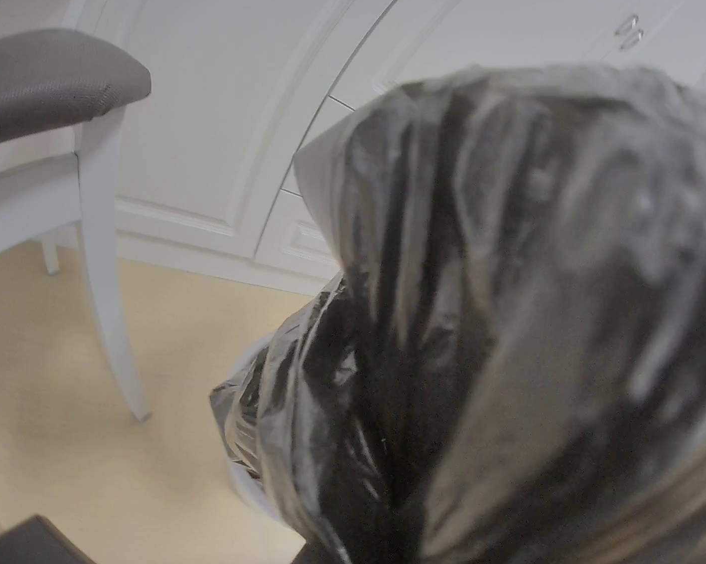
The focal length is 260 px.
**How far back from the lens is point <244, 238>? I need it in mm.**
Estimated at 540 millimetres.

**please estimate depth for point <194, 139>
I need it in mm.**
383 millimetres.

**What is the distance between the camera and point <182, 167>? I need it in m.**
0.41 metres or so.

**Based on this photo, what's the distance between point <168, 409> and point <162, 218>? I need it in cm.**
It comes to 35 centimetres.

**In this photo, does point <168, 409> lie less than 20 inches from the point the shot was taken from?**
yes

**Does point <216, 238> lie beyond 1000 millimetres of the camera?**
no

